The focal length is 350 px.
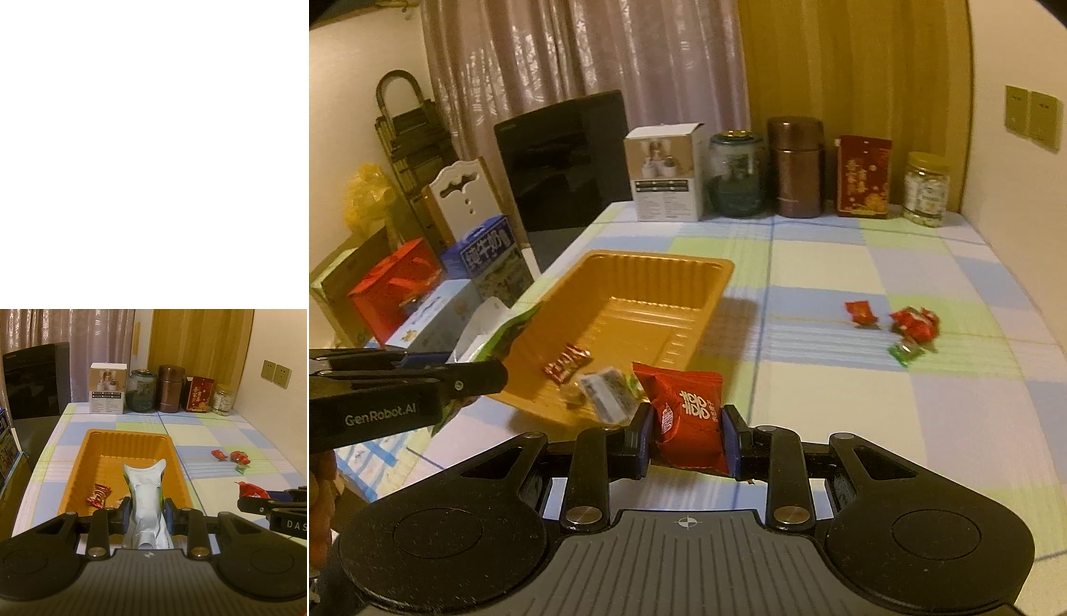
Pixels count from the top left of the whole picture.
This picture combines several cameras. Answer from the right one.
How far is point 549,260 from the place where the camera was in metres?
1.093

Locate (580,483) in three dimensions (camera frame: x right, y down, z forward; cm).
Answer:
(-2.2, 3.3, 6.7)

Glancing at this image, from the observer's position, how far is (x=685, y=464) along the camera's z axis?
12.0 cm

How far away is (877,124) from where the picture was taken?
568 mm

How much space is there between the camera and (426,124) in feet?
4.854

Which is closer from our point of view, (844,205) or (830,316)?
(830,316)

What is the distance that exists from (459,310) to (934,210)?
1116 millimetres

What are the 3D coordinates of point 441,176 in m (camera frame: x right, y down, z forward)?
(-0.988, -0.613, 1.083)

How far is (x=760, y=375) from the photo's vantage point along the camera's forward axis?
36.9cm

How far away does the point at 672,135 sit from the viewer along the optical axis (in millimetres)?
579

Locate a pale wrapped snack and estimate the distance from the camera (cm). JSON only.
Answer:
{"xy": [605, 390], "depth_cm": 34.2}

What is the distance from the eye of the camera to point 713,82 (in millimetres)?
1240

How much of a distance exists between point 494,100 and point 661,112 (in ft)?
3.184

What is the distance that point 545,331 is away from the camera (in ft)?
1.326

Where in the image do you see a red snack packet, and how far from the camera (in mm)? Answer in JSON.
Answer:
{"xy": [688, 417], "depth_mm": 124}

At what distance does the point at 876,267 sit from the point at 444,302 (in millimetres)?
947

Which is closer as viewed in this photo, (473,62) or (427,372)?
(427,372)

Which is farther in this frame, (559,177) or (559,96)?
(559,96)

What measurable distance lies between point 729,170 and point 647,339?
0.390 metres
